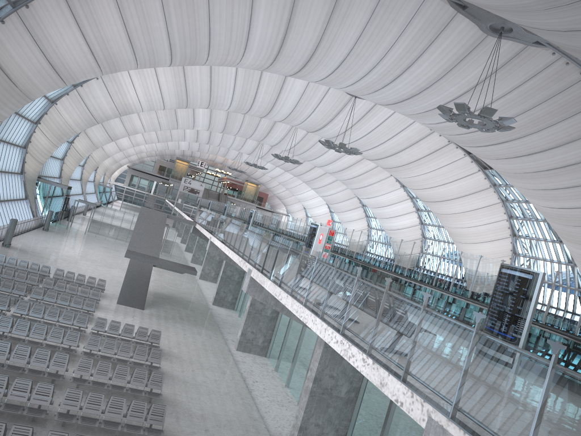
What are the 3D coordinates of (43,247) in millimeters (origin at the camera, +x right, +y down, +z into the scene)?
(-17691, 2092, 36024)

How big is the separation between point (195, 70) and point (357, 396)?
34009 mm

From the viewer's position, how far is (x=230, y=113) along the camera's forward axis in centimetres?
6225

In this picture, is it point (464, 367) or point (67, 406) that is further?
point (67, 406)

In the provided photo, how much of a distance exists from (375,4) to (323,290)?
21305 millimetres

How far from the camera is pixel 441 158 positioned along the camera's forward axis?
49390mm

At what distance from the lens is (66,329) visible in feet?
61.0

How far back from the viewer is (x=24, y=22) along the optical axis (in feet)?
77.9

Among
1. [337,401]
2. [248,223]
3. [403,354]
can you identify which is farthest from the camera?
[248,223]

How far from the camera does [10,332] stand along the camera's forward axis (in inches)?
663

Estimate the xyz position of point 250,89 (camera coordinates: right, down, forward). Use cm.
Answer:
(-358, -1151, 4507)

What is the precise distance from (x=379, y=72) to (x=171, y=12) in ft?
42.1

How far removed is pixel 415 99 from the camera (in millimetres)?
33470

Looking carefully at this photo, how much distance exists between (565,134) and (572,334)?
25302 mm

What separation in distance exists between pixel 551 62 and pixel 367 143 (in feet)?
79.6

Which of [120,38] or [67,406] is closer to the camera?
[67,406]

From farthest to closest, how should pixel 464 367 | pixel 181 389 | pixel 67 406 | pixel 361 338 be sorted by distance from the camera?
pixel 181 389 > pixel 67 406 > pixel 361 338 > pixel 464 367

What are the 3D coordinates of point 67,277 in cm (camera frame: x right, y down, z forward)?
(-1176, 313, 2658)

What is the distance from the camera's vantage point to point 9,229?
3199cm

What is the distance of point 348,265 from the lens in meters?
8.07

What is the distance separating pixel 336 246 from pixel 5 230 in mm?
23707

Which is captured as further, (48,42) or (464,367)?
(48,42)

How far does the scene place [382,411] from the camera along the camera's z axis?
13915mm
